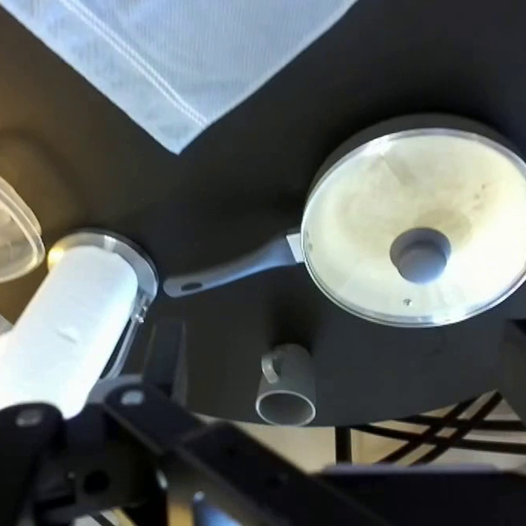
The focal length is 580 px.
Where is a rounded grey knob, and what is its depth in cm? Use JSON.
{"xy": [420, 247], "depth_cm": 61.6}
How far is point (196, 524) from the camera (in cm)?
9.8
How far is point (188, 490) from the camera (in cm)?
9.2
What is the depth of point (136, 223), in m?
0.805
